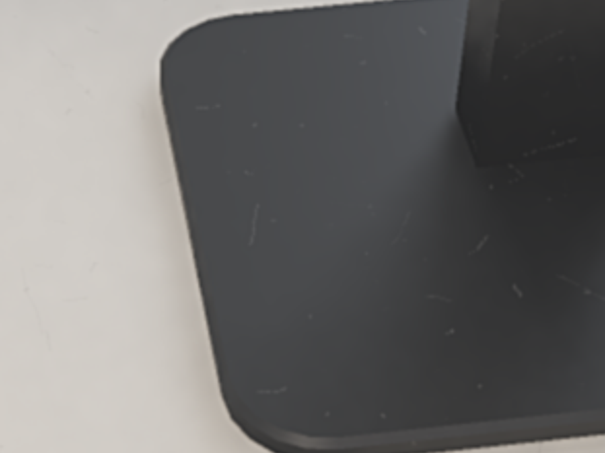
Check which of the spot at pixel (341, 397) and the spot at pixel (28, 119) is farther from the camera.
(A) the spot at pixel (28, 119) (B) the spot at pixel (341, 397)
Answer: (A)
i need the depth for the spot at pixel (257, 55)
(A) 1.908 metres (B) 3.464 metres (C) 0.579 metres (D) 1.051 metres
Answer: (C)
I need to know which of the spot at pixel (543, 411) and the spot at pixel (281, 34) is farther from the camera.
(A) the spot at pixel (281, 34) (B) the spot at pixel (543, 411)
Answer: (A)
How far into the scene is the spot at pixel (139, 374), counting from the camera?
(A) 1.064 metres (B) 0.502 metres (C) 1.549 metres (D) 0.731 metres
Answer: (B)
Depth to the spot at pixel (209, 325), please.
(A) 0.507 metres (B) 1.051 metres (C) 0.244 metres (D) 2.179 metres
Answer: (A)
